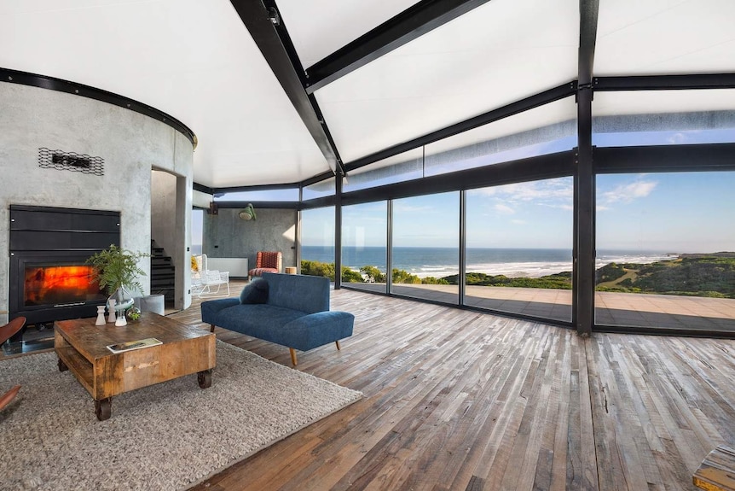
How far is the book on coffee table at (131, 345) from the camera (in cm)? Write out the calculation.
Endpoints: (108, 350), (161, 341)
Actual size ≈ 37.7 cm
Size in pixels = √((161 − 108)² + (350 − 341)²) = 54 px
Focal length ≈ 330 px
Distance = focal length × actual size / size in pixels = 330 × 37.7 / 54 = 230.4 cm
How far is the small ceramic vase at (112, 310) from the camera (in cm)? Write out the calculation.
Endpoints: (111, 298), (111, 322)
Actual size ≈ 22.4 cm
Size in pixels = 322 − 298 = 24 px
Distance = focal length × actual size / size in pixels = 330 × 22.4 / 24 = 308.0 cm
